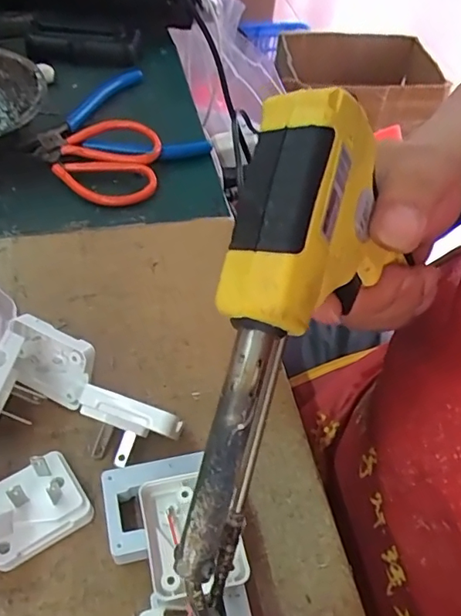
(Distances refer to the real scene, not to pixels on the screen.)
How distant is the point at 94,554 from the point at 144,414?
0.221 feet

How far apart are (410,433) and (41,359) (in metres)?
0.190

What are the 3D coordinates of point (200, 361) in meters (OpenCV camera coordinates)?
(-0.018, 0.031, 0.297)

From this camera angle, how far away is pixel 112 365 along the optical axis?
28.9cm

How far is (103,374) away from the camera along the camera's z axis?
285 millimetres

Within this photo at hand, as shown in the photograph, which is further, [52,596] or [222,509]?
[52,596]

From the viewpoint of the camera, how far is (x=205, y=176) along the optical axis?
41.1cm

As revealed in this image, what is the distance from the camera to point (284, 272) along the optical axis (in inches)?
6.47

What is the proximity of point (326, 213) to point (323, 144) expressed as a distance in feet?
0.072

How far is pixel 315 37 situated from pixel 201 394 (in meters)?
1.207

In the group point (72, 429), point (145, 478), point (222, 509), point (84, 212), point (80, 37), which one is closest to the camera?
point (222, 509)

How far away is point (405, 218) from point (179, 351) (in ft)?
0.483

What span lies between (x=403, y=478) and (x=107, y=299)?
195mm

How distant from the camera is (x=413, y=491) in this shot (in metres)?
0.223

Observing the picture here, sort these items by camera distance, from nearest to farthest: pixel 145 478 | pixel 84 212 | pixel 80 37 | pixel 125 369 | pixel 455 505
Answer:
pixel 455 505
pixel 145 478
pixel 125 369
pixel 84 212
pixel 80 37

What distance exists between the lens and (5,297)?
0.973 feet

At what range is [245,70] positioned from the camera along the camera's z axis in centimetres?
61.3

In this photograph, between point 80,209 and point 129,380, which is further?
point 80,209

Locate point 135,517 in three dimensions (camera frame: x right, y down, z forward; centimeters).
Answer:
(-4.5, 10.0, 23.5)

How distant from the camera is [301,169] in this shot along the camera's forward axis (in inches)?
6.81

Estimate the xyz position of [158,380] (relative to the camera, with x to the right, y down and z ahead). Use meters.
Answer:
(-0.041, 0.041, 0.286)

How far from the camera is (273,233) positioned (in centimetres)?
17.0

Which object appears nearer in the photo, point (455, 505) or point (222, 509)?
point (222, 509)
